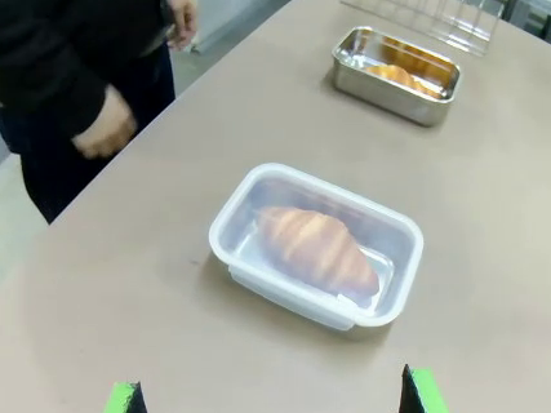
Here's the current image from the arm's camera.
Question: Could you estimate how much farther the spot at (30,103) is from the camera than the spot at (23,358), in m?
Answer: 0.101 m

Question: What's the distance to the spot at (30,409) from the camera position, in m?
Answer: 0.358 m

Question: Tell me if the spot at (272,47) is nearer to the camera than 0.4 m. Answer yes or no.
Answer: no

Question: Is it the spot at (87,396) or the spot at (16,279) that's farther from the camera?
Answer: the spot at (16,279)

Question: Report the depth value at the spot at (333,398). I need it in m.
Answer: 0.399 m

Question: The spot at (30,103) from the spot at (272,47), distance, in m?
Answer: 0.399 m

Question: How far is the spot at (30,409) located from the spot at (333,398), in m?
Answer: 0.282 m

